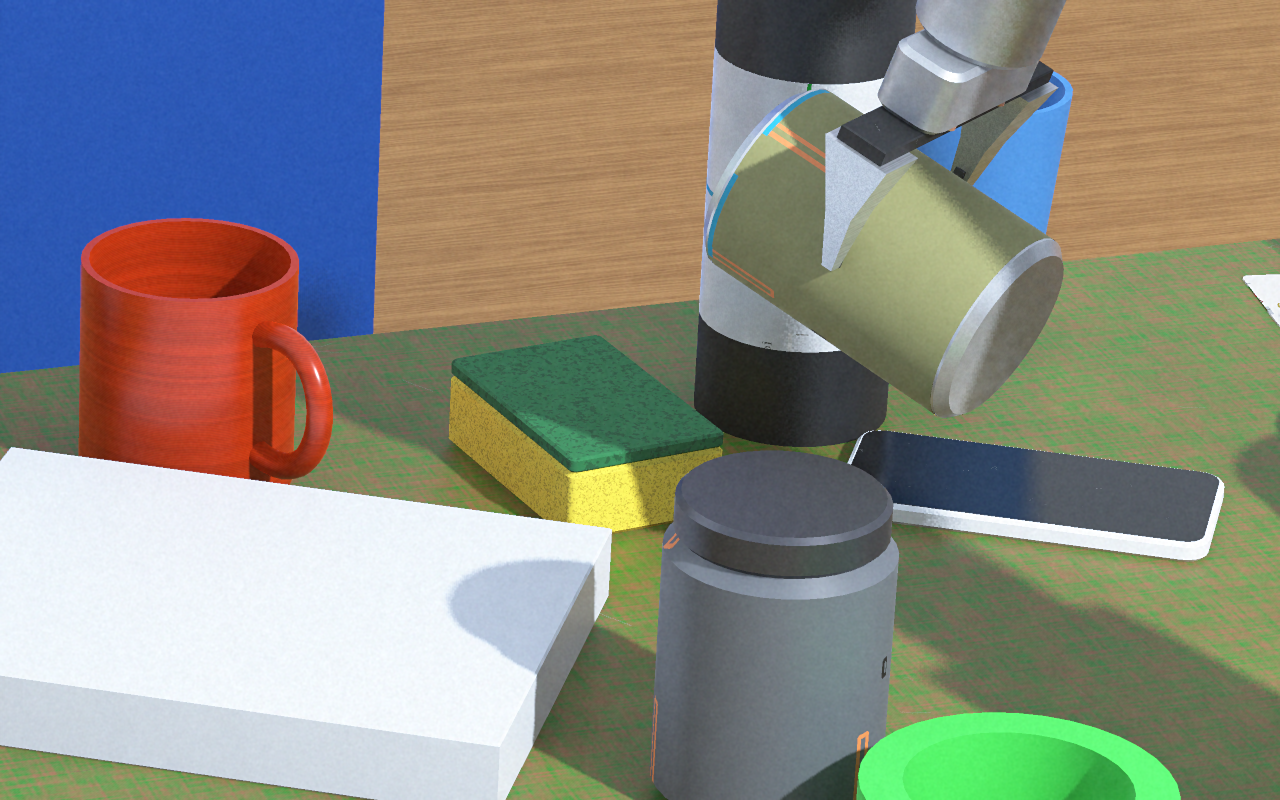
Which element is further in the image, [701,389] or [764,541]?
[701,389]

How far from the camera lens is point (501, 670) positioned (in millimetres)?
1951

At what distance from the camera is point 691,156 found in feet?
13.712

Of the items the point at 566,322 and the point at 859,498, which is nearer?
the point at 859,498

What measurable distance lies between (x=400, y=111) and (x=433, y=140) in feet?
0.203

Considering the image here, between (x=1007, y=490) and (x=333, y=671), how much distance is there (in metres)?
0.328

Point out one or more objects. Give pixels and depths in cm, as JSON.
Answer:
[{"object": "can", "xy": [905, 274], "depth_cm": 197.1}, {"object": "phone", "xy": [1043, 495], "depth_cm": 215.3}]

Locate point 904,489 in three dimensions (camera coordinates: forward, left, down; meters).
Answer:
(2.152, -0.100, 0.034)

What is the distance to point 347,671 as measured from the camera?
1.945 metres

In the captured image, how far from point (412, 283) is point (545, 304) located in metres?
0.096

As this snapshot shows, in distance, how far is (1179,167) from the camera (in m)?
4.209

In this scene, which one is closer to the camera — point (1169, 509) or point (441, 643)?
point (441, 643)

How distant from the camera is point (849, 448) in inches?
86.76

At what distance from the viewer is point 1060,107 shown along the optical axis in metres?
2.256

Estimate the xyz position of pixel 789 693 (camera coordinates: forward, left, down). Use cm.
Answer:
(188.2, -4.9, 9.7)

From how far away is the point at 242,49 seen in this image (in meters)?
3.532

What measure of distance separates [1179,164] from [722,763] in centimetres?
236.6

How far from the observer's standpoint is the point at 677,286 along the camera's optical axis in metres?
3.952
